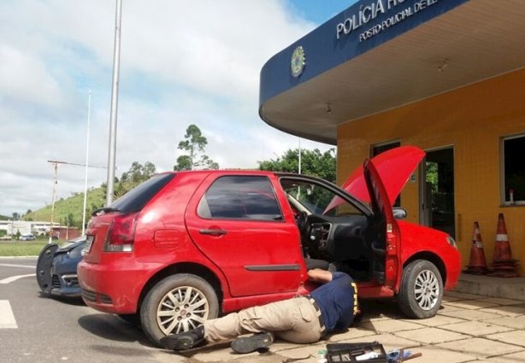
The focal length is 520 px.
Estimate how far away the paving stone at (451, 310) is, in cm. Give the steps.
Opposite edges: (439, 308), (469, 313)
True size ≈ 37.4 cm
Size in pixels = √((469 − 439)² + (313 − 308)²) = 30 px
Depth = focal length × true size ÷ size in pixels = 520 × 37.4 ÷ 30 = 648.3 cm
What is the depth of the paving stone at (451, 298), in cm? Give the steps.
Opposite edges: (442, 299), (461, 297)
True size ≈ 27.0 cm
Size in pixels = √((461 − 442)² + (299 − 297)²) = 19 px
Depth = focal length × true size ÷ size in pixels = 520 × 27.0 ÷ 19 = 738.9 cm
